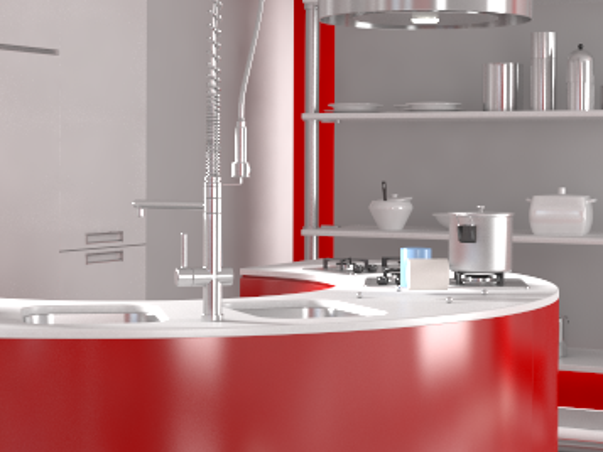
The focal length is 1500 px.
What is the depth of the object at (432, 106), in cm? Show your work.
Edges: (405, 105), (460, 105)
Actual span ≈ 23.5 cm
Span in the image = 460 - 405 = 55 px
Distance from the camera = focal length * actual span / span in the image = 1500 * 23.5 / 55 = 640.9 cm
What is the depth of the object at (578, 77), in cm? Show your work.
Edges: (580, 43), (580, 111)
Actual span ≈ 27.6 cm
Span in the image = 111 - 43 = 68 px
Distance from the camera = focal length * actual span / span in the image = 1500 * 27.6 / 68 = 608.8 cm
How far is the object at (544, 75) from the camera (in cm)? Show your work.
Edges: (543, 31), (542, 110)
Actual span ≈ 33.1 cm
Span in the image = sqrt((543 - 542)^2 + (110 - 31)^2) = 79 px
Distance from the camera = focal length * actual span / span in the image = 1500 * 33.1 / 79 = 628.5 cm
